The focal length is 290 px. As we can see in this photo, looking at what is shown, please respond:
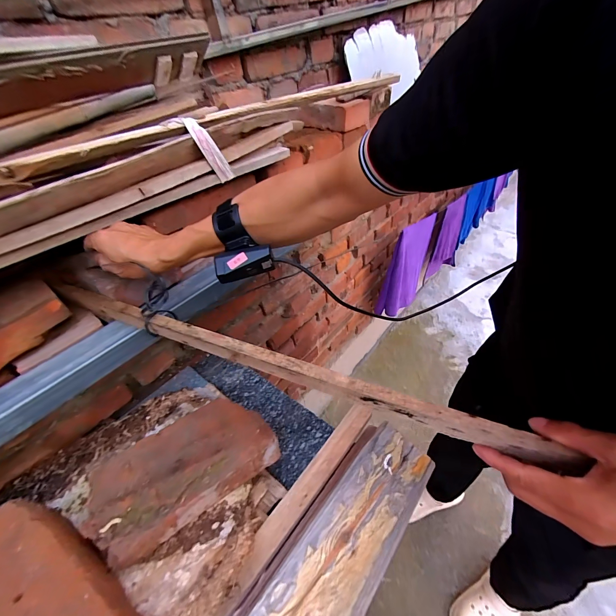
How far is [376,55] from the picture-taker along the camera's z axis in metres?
0.977

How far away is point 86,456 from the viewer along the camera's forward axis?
0.426 meters

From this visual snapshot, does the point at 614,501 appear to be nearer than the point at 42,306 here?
Yes

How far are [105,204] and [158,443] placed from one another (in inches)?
12.55

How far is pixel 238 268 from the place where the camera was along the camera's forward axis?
33.8cm

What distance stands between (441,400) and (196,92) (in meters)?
1.428

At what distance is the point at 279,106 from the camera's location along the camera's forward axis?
489mm

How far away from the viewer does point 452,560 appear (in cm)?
93.7

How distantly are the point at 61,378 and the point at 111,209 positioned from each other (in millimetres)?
225

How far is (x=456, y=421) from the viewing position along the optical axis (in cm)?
26.5

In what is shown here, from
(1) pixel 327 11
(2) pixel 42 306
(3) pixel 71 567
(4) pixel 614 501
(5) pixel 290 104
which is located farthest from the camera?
(1) pixel 327 11

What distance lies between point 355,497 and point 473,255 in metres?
2.141

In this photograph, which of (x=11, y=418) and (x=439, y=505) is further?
(x=439, y=505)

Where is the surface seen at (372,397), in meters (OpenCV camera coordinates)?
(0.064, 0.089, 0.284)

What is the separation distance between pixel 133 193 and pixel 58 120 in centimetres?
19.2

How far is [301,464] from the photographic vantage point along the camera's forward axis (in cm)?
44.7

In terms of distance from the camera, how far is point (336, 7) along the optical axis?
32.09 inches

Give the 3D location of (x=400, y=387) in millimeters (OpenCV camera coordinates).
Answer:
(454, 388, 1399)

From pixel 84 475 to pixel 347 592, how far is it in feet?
1.227

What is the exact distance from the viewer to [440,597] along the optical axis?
0.873 metres

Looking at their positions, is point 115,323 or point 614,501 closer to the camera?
point 614,501

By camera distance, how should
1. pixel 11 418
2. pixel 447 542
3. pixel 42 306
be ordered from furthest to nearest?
pixel 447 542 → pixel 42 306 → pixel 11 418

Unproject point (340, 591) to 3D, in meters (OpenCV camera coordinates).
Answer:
(0.036, 0.315, 0.318)
